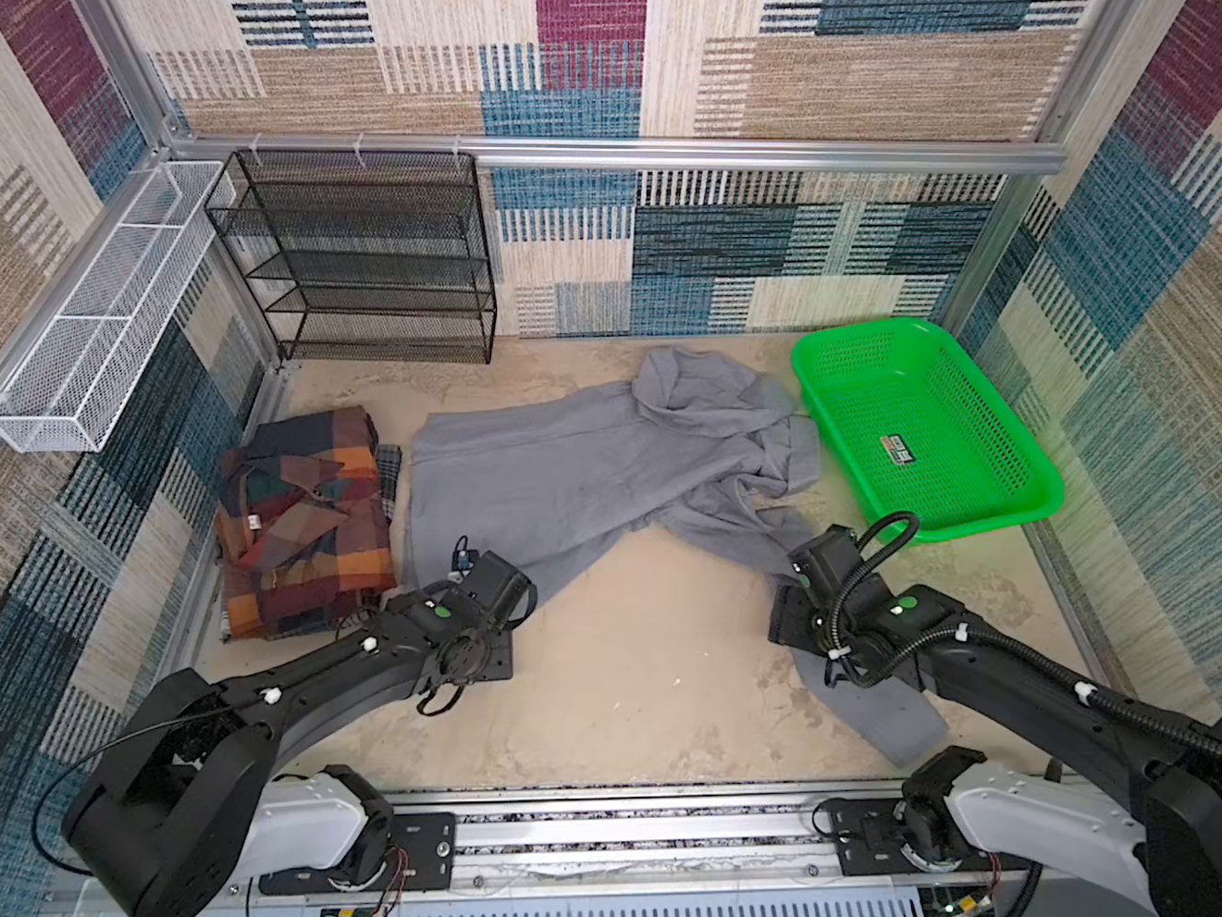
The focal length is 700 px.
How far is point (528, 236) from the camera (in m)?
1.12
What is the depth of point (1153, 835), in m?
0.43
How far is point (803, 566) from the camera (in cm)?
70.5
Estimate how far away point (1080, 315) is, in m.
0.94
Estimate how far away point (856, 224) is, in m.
1.11
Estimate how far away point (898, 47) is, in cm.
89.0
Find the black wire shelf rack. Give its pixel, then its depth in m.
(343, 257), 1.132 m
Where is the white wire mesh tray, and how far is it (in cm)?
(76, 384), 72.0 cm
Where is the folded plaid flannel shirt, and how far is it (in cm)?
(305, 501), 91.7 cm
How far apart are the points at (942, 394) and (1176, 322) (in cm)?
34.2
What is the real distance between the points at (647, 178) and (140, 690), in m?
0.97
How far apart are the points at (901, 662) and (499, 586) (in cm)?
37.2
